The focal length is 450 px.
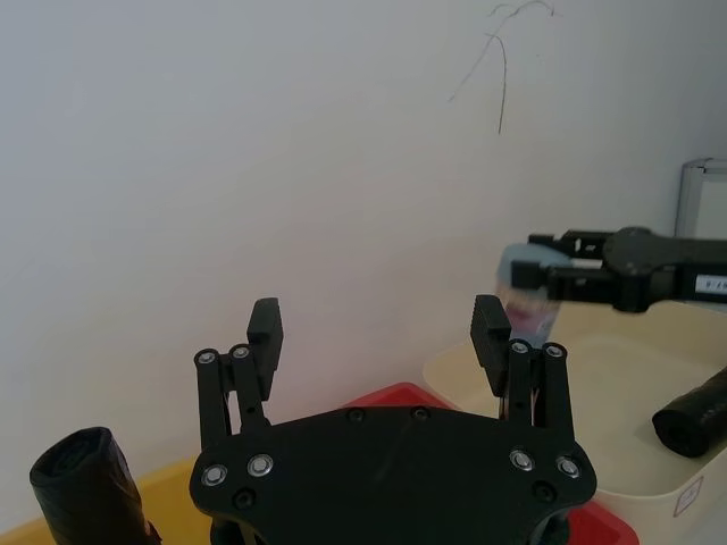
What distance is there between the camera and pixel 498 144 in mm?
530

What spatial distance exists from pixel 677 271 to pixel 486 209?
31.1cm

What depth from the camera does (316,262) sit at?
463mm

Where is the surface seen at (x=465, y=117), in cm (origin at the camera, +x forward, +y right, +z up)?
(49.8, 11.1, 16.5)

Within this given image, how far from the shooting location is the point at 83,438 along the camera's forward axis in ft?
0.879

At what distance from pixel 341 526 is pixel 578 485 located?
0.054 metres

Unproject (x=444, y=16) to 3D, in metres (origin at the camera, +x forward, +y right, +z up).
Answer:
(0.450, 0.080, 0.252)

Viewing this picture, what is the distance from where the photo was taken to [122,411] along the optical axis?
1.312 ft

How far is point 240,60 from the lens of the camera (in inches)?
14.59

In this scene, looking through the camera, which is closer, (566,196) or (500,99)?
(500,99)

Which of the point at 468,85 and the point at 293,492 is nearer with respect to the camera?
the point at 293,492

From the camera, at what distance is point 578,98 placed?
1.879ft

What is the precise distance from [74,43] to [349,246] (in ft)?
0.934

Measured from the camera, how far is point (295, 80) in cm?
39.7

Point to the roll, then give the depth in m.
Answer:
(84, 483), 0.241 m

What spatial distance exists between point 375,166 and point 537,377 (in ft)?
1.139

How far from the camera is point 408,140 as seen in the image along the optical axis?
1.543 ft

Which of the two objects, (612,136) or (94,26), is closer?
(94,26)
